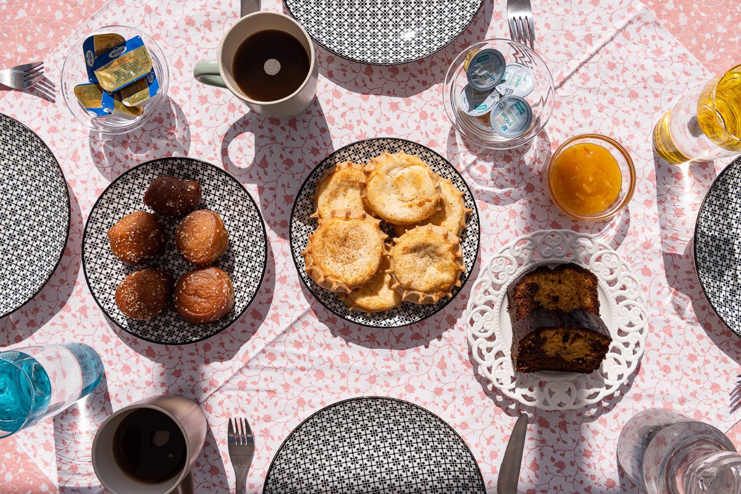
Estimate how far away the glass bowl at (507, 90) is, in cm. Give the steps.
Endpoints: (442, 93), (554, 93)
True span: about 12.0 cm
Span in pixels = 554 - 442 = 112 px
Focal length: about 650 px
Depth = focal length * true span / span in pixels = 650 * 12.0 / 112 = 69.6 cm
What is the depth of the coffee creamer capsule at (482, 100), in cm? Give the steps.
Endpoints: (459, 97), (500, 97)
True span: about 4.4 cm
Span in pixels = 500 - 459 = 41 px
Depth = focal length * true span / span in pixels = 650 * 4.4 / 41 = 69.8 cm
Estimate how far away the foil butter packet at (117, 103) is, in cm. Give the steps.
Endpoints: (101, 99), (143, 109)
True span: about 4.5 cm
Span in pixels = sqrt((143 - 101)^2 + (109 - 99)^2) = 43 px
Depth = focal length * true span / span in pixels = 650 * 4.5 / 43 = 68.0 cm
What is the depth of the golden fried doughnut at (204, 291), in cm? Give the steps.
Endpoints: (173, 295), (234, 295)
True span: about 6.1 cm
Span in pixels = 234 - 173 = 61 px
Depth = focal length * true span / span in pixels = 650 * 6.1 / 61 = 65.0 cm
